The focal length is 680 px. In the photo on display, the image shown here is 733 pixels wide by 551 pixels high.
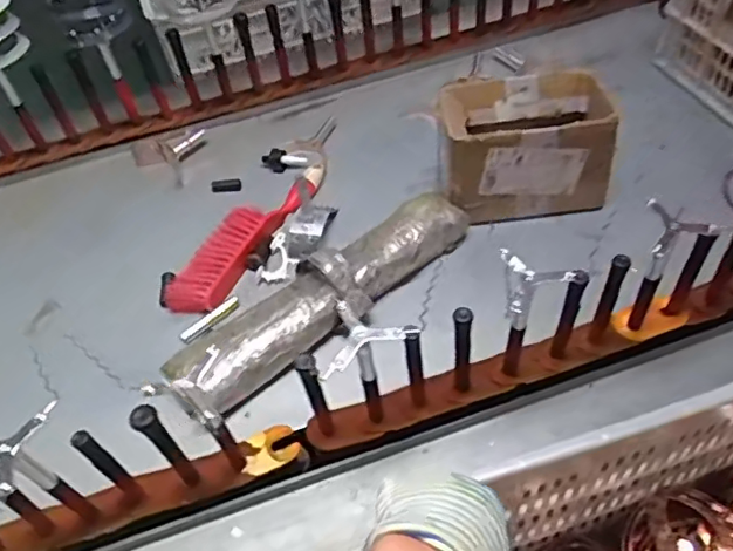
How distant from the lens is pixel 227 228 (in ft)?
2.933

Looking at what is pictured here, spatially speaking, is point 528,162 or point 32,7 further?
point 32,7

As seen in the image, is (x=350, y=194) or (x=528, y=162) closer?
(x=528, y=162)

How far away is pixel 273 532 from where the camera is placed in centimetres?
67.2

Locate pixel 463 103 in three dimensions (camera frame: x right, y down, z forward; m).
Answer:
(0.121, -0.214, 0.845)

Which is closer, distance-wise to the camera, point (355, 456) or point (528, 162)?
point (355, 456)

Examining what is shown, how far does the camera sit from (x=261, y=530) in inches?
26.53

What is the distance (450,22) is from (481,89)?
266 mm

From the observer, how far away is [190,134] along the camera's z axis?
105.4 cm

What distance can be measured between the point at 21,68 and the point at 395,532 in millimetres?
870

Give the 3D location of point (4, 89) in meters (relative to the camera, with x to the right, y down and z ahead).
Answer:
(-0.509, -0.261, 0.951)

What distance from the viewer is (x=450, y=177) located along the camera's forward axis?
83.4cm

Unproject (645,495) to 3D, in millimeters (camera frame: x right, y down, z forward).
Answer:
(296, 233, 717)

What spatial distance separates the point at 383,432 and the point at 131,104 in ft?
2.111

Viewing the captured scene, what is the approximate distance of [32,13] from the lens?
2.965ft

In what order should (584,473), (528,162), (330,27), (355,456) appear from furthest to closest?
(330,27)
(528,162)
(355,456)
(584,473)

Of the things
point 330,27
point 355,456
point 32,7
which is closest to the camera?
point 355,456

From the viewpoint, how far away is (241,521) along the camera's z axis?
26.77 inches

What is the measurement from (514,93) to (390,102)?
0.237m

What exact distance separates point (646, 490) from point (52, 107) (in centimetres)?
93.6

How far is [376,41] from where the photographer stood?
1068 millimetres

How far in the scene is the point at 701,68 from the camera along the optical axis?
90.1 centimetres

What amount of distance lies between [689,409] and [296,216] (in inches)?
20.26
